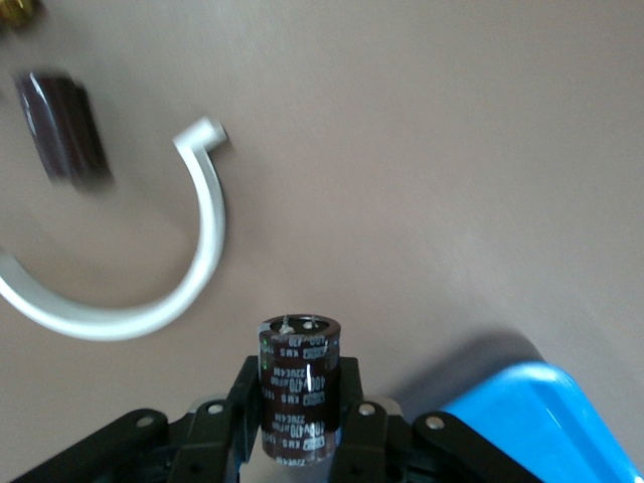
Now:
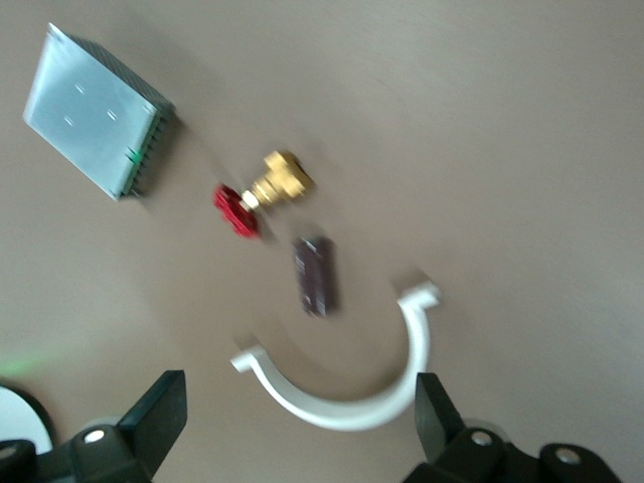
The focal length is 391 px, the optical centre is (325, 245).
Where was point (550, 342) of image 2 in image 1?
[356, 183]
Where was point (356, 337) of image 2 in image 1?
[136, 217]
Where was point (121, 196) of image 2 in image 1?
out of view
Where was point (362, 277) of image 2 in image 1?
[131, 132]
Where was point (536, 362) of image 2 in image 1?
[345, 210]
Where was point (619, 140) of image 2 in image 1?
out of view
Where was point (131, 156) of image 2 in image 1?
out of view
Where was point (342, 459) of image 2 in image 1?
[145, 384]
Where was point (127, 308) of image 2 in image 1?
out of view
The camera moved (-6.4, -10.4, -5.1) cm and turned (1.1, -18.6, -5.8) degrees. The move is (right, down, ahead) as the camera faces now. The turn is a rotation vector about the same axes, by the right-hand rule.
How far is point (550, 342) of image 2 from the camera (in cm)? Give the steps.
Match in image 1: (356, 183)
Lens distortion: small
Corrected for the turn = (356, 183) rotated by (-1.1, 18.6, 5.8) degrees = (498, 196)
Parallax in y = 196 − 342 = -146 px
Pixels from centre = 196 − 245 = -49 px
Depth = (focal length × move down − pixels from centre × move ahead) / parallax = (391 × (-10.4) − (-49) × (-5.1)) / (-146) = (-4066.4 − 249.9) / (-146) = -4316.3 / (-146) = 29.6 cm
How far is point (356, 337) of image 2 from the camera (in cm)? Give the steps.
Match in image 1: (136, 217)
Lens distortion: small
Corrected for the turn = (136, 217) rotated by (-1.1, 18.6, 5.8) degrees = (279, 216)
Parallax in y = 216 − 337 = -121 px
Pixels from centre = 216 − 245 = -29 px
Depth = (focal length × move down − pixels from centre × move ahead) / parallax = (391 × (-10.4) − (-29) × (-5.1)) / (-121) = (-4066.4 − 147.9) / (-121) = -4214.3 / (-121) = 34.8 cm
